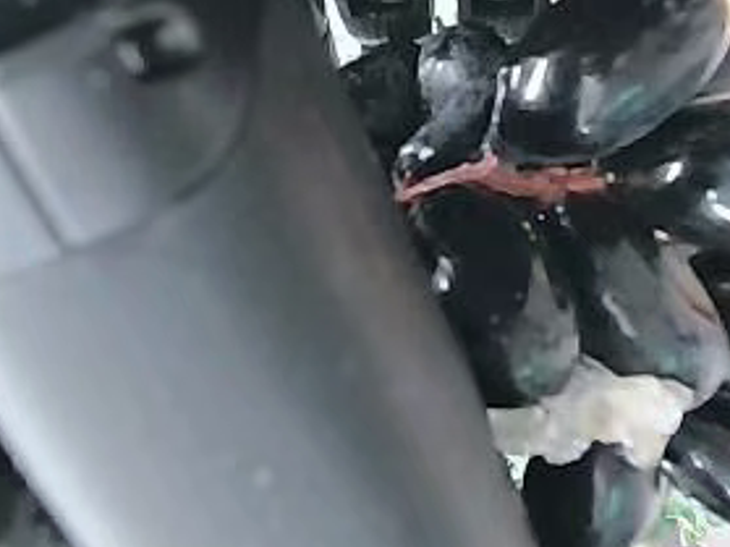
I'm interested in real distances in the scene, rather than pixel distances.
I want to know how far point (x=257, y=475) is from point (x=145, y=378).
13 mm.
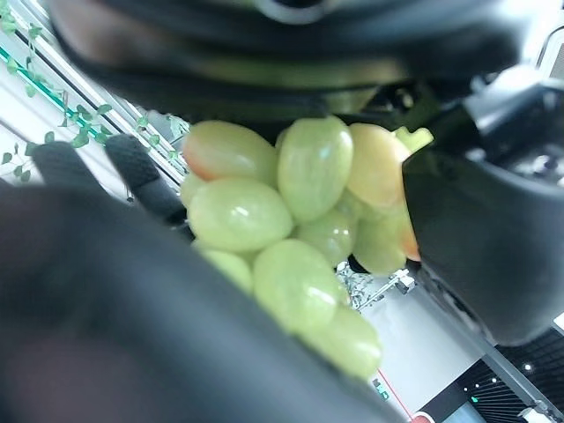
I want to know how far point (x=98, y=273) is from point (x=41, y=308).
13 mm.
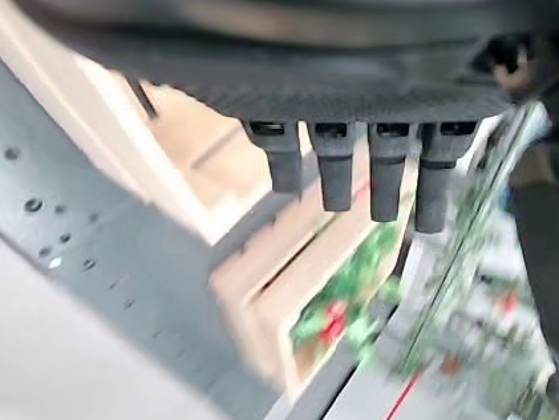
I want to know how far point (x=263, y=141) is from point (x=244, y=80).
59 mm.
